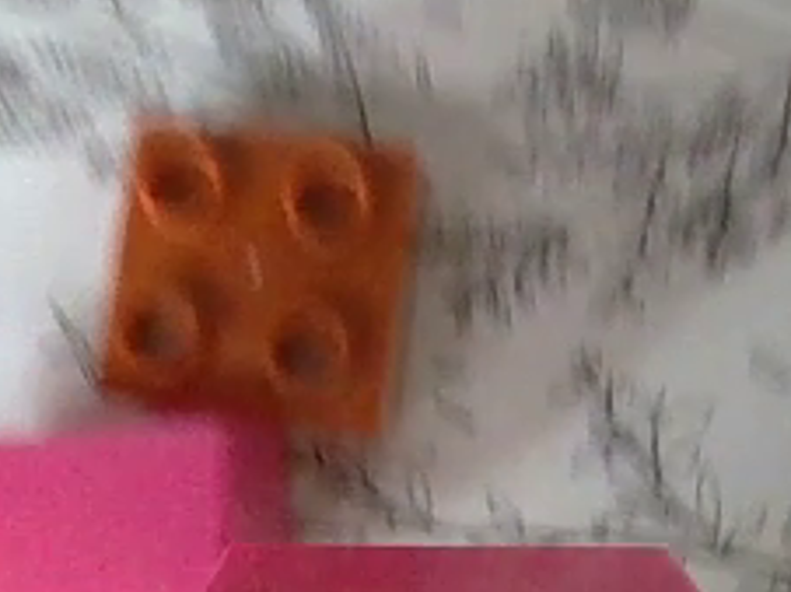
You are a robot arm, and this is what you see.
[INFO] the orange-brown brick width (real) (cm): 3
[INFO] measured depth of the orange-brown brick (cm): 15
